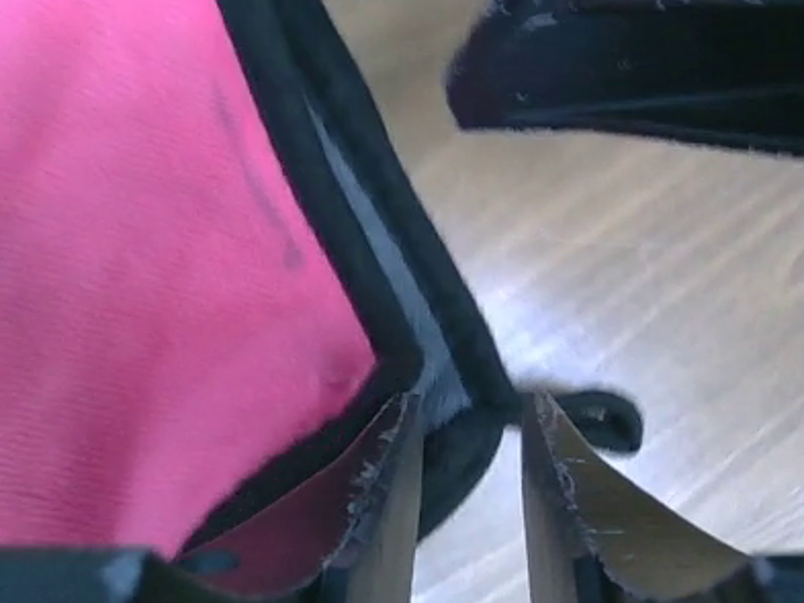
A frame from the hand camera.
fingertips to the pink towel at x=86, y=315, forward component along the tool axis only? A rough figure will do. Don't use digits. Two centimetres.
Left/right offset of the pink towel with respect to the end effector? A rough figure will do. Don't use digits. Eight centimetres left.
